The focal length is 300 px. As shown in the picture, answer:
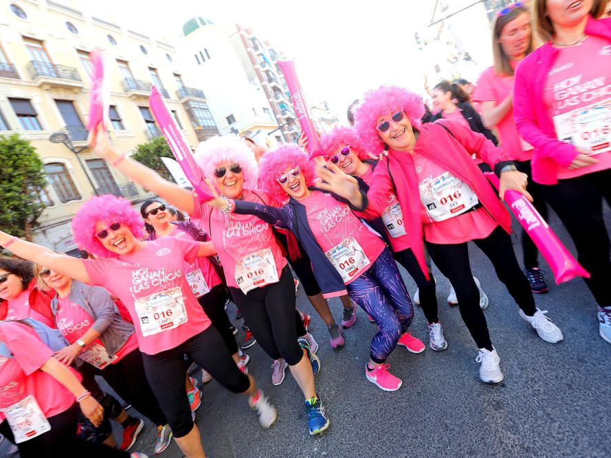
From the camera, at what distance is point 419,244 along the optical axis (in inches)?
90.0

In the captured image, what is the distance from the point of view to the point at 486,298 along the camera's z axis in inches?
123

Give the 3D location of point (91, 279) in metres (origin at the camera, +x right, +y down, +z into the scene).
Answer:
(-1.56, 0.36, 2.16)

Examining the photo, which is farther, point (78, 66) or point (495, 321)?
point (78, 66)

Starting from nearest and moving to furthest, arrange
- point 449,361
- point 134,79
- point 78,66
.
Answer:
point 449,361
point 78,66
point 134,79

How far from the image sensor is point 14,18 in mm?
15206

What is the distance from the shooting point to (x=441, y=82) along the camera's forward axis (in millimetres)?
4039

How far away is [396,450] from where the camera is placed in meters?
2.02

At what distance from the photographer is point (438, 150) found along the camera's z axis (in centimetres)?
212

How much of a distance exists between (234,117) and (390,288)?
3671cm

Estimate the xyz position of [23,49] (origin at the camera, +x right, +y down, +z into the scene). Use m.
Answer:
(-14.80, -9.43, 15.40)

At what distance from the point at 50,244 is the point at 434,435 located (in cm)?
1799

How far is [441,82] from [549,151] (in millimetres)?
2619

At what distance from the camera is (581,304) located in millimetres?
2624

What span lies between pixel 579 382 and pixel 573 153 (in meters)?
1.43

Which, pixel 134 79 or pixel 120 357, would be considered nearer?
pixel 120 357

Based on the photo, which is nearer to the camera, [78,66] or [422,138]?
[422,138]

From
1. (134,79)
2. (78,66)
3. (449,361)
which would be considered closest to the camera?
(449,361)

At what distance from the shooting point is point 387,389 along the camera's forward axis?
98.9 inches

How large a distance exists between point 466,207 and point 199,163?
2.08 m

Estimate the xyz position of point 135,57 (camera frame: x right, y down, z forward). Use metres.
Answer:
(-12.99, -13.13, 22.79)

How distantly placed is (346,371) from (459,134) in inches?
90.2

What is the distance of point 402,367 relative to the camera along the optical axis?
8.92 feet
